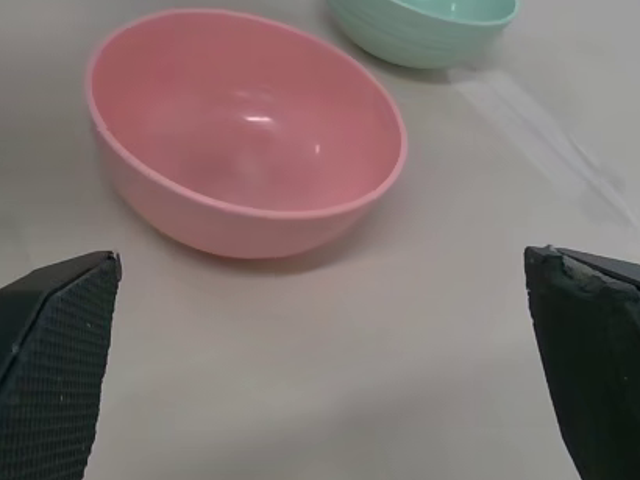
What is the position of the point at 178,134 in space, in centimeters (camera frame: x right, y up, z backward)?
(-6.7, 5.0, -28.3)

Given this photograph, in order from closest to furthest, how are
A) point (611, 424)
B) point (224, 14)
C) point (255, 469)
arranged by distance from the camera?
point (611, 424)
point (255, 469)
point (224, 14)

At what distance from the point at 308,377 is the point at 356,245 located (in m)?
0.072

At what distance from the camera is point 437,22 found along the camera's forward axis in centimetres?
35.1

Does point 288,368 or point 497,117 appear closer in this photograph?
point 288,368

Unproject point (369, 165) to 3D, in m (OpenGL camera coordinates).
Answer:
(0.023, 0.036, -0.292)

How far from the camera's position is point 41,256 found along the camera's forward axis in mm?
229

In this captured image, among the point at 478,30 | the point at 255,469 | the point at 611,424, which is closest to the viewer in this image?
the point at 611,424

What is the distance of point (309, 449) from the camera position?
216 mm

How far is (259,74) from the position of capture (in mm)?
296

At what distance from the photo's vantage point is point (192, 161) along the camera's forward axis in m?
0.278

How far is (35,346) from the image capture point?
0.218 feet

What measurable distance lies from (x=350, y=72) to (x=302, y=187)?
61 mm

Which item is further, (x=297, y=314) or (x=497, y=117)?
(x=497, y=117)

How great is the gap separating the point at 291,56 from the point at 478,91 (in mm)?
167

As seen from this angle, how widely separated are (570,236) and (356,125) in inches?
5.31

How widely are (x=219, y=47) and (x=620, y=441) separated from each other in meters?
0.254

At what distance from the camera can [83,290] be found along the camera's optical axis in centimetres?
8.2

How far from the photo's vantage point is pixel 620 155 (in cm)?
41.8

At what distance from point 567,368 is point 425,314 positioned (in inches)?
7.16

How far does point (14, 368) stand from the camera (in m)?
0.062

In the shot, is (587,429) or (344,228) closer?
(587,429)

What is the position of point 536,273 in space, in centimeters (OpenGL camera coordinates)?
(3.3, -0.5, -9.9)
